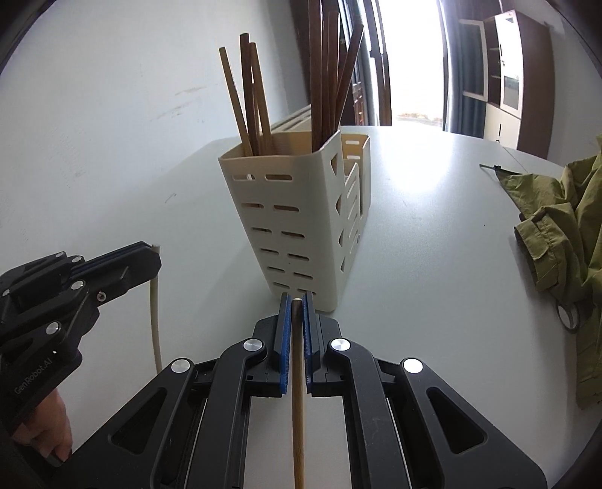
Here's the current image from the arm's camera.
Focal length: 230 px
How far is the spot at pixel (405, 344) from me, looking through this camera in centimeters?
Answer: approximately 18.9 cm
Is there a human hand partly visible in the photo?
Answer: Yes, part of a hand is visible at the lower left.
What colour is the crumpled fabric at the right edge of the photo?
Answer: Olive green
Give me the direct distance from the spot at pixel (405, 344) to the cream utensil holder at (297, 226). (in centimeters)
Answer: approximately 14.9 cm
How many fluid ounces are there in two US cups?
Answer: There are 16 US fluid ounces in two US cups.
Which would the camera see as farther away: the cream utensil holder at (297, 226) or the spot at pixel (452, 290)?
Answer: the spot at pixel (452, 290)
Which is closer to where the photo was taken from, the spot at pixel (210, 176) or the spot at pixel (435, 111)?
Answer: the spot at pixel (210, 176)
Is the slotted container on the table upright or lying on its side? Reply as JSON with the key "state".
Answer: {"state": "upright"}
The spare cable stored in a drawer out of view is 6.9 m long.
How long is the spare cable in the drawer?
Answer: The spare cable is 6.9 m long.
